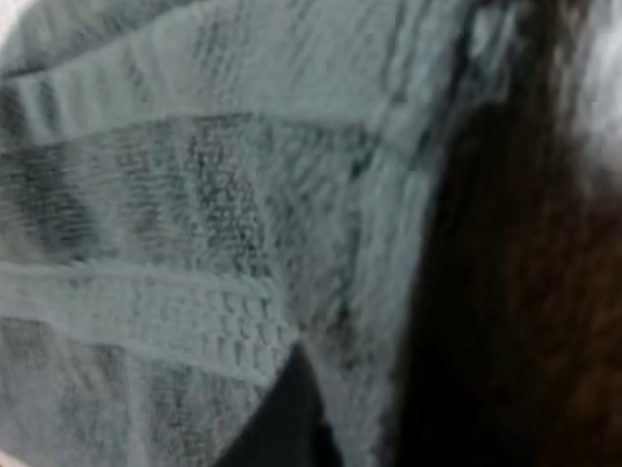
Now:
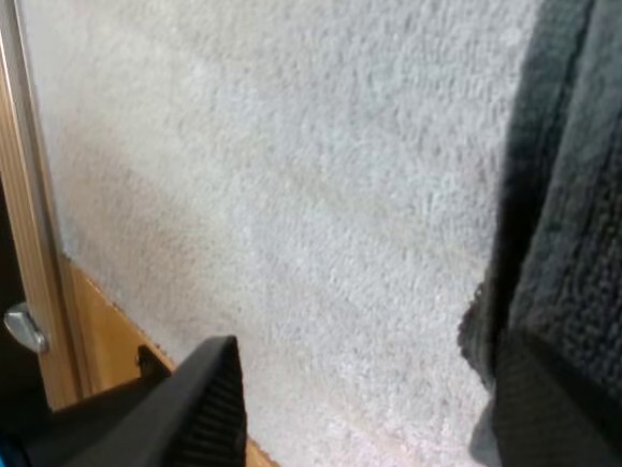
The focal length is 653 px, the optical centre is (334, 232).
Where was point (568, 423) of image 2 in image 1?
on the gripper
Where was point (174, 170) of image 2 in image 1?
out of view
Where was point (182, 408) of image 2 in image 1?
on the gripper
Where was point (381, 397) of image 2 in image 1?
out of view
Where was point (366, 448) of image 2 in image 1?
out of view
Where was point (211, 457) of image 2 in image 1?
on the gripper
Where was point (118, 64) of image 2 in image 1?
out of view
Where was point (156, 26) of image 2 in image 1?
out of view
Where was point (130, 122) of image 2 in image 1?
out of view
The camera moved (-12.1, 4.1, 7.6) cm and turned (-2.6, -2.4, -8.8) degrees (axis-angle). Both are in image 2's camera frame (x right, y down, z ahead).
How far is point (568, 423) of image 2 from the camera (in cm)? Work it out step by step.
Same point in image 1: it moves with the camera, so can't triangulate
Depth by eye ≈ 9.4 cm
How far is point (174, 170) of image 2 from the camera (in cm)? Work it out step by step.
Same point in image 1: out of view, so can't triangulate
Depth by eye ≈ 30.8 cm
